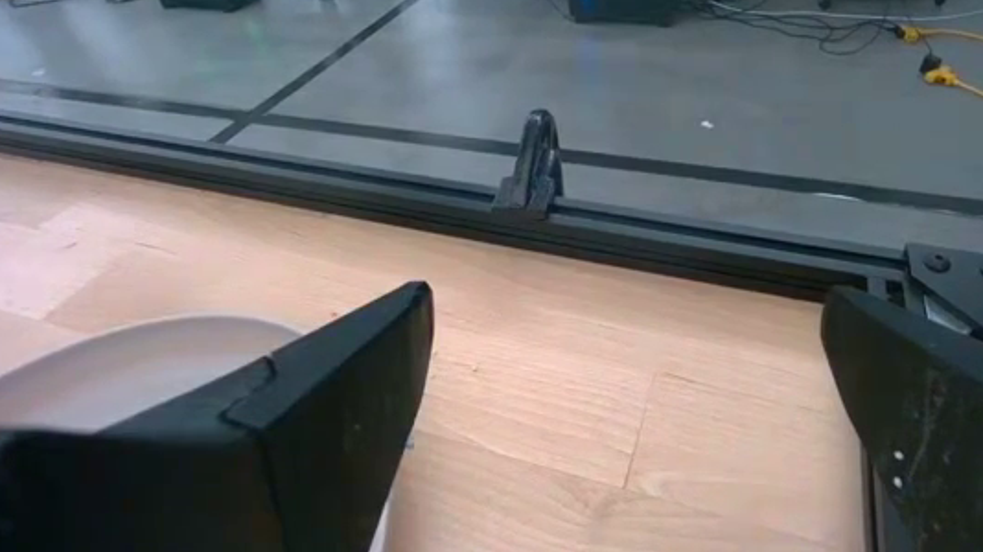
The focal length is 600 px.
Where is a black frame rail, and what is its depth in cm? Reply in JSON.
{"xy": [724, 253], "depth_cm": 26.0}
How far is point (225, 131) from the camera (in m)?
2.059
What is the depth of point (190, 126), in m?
2.118
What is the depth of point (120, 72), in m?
2.518
